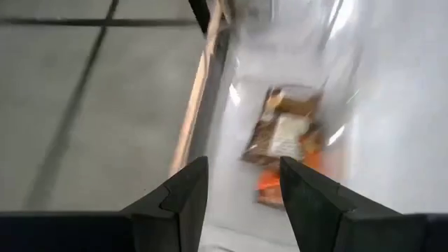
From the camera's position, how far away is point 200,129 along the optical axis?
0.345 meters

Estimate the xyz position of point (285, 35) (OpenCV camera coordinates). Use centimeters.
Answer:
(9.6, -14.6, 35.9)

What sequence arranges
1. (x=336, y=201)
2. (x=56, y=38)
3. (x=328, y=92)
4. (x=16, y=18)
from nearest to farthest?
(x=336, y=201) → (x=328, y=92) → (x=56, y=38) → (x=16, y=18)

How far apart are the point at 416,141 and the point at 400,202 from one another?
77 mm

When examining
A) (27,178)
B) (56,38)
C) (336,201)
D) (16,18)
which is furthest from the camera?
(16,18)

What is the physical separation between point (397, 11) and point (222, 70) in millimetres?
269

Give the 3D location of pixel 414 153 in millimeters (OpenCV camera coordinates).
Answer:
(227, 31, 269)

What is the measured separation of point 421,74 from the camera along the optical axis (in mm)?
292

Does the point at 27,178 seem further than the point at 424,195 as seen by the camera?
Yes

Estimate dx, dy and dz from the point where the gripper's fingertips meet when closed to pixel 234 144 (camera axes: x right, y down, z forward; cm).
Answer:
(0.3, 0.6, 22.1)

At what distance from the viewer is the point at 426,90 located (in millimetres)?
285

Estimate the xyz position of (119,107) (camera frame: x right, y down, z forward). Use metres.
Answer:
(-0.713, -0.144, 1.527)

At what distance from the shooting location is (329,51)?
333 mm

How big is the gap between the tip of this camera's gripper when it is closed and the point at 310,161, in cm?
19.7

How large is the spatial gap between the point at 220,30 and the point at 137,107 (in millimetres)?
1236

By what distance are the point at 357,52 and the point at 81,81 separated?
6.216 ft

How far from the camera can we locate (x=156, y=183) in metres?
1.292

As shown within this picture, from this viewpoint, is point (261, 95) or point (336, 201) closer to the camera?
point (336, 201)

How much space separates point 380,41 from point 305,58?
10.4 centimetres

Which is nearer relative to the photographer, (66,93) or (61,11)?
(66,93)

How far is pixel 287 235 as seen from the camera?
279 millimetres

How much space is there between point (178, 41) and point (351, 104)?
1459 mm

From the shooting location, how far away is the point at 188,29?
1563 mm

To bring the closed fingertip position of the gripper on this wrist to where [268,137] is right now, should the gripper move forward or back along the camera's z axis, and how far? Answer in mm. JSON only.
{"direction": "forward", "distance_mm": 181}

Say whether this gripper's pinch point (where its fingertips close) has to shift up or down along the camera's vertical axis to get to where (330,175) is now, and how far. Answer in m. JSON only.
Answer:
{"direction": "down", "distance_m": 0.041}

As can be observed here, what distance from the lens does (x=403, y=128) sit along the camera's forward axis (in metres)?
0.280

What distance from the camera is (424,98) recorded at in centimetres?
28.3
